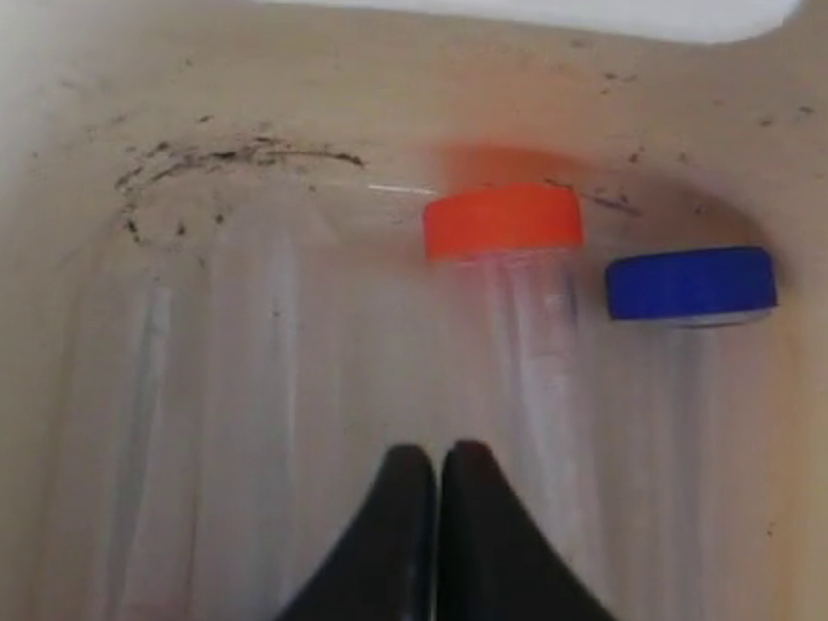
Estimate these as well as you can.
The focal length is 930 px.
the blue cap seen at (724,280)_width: 0.014 m
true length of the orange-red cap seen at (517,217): 0.033 m
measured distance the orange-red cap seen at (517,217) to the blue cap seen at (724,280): 0.046 m
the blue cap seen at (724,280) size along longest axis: 0.035 m
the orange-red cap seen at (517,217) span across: 0.013 m
